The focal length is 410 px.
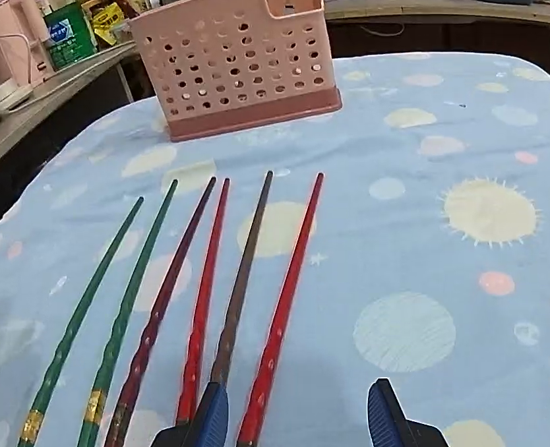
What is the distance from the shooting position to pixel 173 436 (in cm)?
8.6

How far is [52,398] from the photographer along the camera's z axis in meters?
0.197

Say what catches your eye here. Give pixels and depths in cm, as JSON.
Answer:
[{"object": "counter", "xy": [526, 246], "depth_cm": 20.3}]

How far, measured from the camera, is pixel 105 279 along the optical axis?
26.9 cm

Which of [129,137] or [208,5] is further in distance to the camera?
[129,137]

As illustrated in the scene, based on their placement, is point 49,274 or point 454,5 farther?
point 454,5

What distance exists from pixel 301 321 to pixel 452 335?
75 millimetres

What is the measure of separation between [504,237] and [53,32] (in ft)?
3.403

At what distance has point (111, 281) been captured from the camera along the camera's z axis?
264 millimetres

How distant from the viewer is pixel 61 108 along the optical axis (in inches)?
30.23

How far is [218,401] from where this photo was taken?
0.351 ft

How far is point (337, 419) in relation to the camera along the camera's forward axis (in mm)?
155

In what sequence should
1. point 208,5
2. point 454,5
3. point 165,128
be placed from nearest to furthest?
point 208,5
point 165,128
point 454,5

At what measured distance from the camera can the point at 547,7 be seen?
726 millimetres

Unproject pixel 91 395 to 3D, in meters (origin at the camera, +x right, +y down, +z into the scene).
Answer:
(-0.100, 0.088, 0.188)

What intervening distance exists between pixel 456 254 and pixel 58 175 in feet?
1.481

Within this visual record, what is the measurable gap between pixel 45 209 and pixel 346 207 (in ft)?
1.047

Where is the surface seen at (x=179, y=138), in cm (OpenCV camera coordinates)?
(-10.2, -9.4, 42.7)
